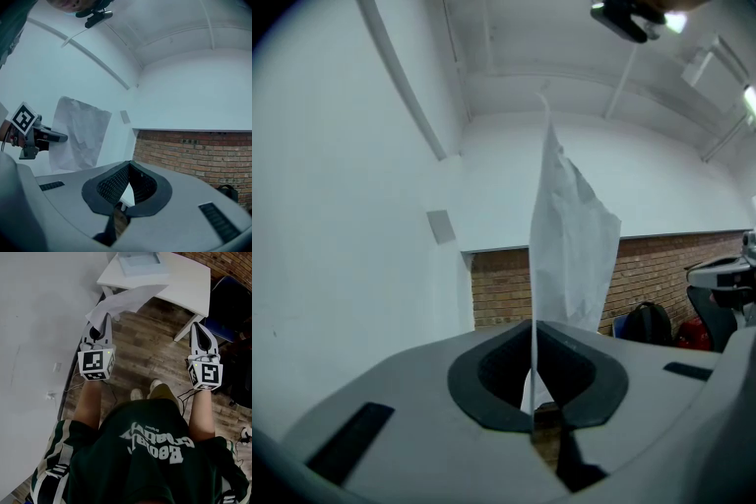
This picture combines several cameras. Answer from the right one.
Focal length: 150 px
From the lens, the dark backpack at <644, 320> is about 0.588 meters away.
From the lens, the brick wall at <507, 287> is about 1.079 meters away.
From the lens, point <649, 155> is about 1.007 meters away.
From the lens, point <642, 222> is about 0.874 meters away.
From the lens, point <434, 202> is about 0.919 meters away.
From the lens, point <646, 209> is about 0.890 meters away.
